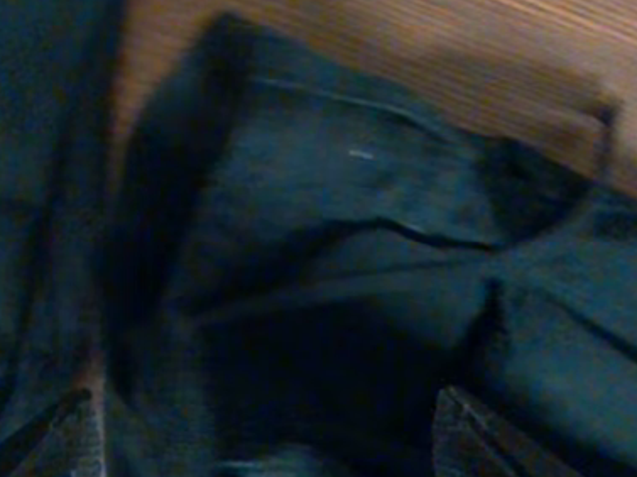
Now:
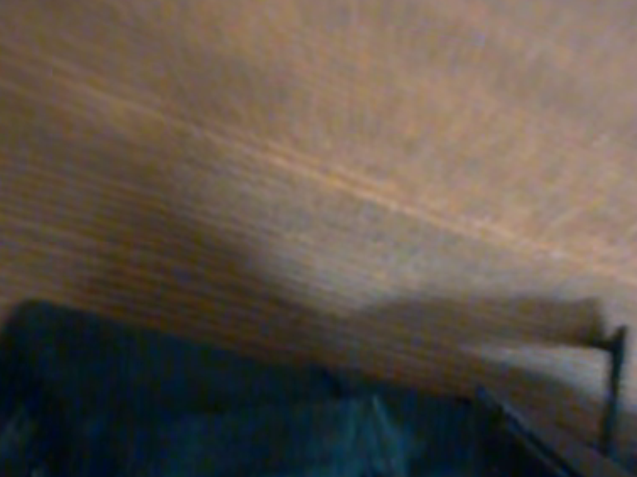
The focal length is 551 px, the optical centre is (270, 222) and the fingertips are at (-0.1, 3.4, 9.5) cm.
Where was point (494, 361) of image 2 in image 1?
[519, 113]
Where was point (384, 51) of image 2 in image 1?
out of view
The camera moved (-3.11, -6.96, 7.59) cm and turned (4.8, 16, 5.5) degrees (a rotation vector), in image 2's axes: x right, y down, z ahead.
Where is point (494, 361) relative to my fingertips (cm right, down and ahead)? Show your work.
Match in image 1: (519, 113)
Lens distortion: small
Without the rotation = (519, 113) rotated by (-4.8, -16, -5.5) degrees = (341, 153)
Parallax in y = 153 - 361 = -208 px
Pixels from centre = 153 - 222 = -69 px
Depth = (focal length * move down - pixels from centre * move ahead) / parallax = (551 * (-6.96) - (-69) * 7.59) / (-208) = (-3834.96 - (-523.71)) / (-208) = -3311.25 / (-208) = 15.9 cm
Right of the camera = (x - centre x) * depth / focal length = (494 - 270) * 15.9 / 551 = 6.5 cm
Down from the camera = (y - centre y) * depth / focal length = (361 - 222) * 15.9 / 551 = 4.0 cm
Offset = (right, down, depth) - fingertips = (6.5, 4.0, 15.9) - (-0.1, 3.4, 9.5) = (6.6, 0.6, 6.4) cm
Between the fingers? no
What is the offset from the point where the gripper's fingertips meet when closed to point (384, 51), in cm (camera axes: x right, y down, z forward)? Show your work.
Match in image 1: out of view, so can't triangulate
Depth by eye ≈ 14.3 cm
Right of the camera = (x - centre x) * depth / focal length = (384 - 270) * 14.3 / 551 = 3.0 cm
Down from the camera = (y - centre y) * depth / focal length = (51 - 222) * 14.3 / 551 = -4.4 cm
Offset = (right, down, depth) - fingertips = (3.0, -4.4, 14.3) - (-0.1, 3.4, 9.5) = (3.1, -7.8, 4.8) cm
Between the fingers? no
